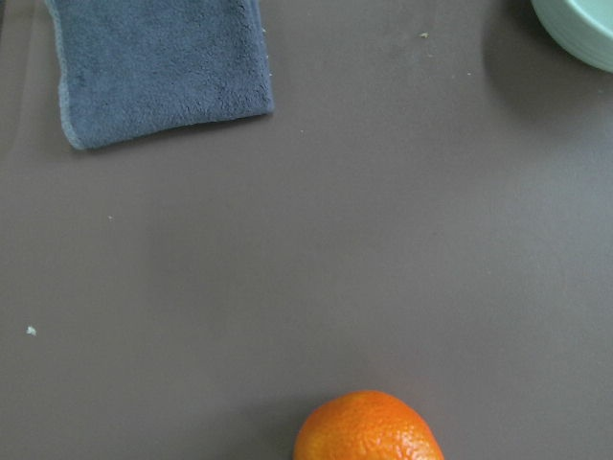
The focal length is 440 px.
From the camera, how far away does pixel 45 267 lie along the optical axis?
0.867 ft

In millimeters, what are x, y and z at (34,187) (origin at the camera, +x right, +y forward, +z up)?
(-168, 271, 25)

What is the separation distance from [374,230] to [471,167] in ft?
0.22

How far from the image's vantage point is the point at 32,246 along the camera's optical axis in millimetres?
267

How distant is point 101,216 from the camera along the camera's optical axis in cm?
26.6

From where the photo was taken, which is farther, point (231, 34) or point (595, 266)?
point (231, 34)

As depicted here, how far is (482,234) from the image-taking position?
249 millimetres

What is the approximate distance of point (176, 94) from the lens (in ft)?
0.85

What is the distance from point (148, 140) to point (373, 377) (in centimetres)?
19.2

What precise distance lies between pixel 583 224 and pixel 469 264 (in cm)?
6.7

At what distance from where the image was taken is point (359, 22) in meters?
0.27

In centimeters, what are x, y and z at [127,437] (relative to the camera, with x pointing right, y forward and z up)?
(-10.1, 24.8, -11.7)

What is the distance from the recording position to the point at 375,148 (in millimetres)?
260

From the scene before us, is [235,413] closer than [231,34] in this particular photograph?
Yes

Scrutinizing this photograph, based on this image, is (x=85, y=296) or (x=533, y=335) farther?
(x=85, y=296)

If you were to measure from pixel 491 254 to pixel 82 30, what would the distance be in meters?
0.28

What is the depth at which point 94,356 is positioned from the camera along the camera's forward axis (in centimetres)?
25.5

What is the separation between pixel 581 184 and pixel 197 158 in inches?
8.73

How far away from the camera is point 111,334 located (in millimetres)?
256

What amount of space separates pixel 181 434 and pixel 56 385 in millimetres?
79

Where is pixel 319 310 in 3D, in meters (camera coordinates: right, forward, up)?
(0.007, 0.250, -0.046)
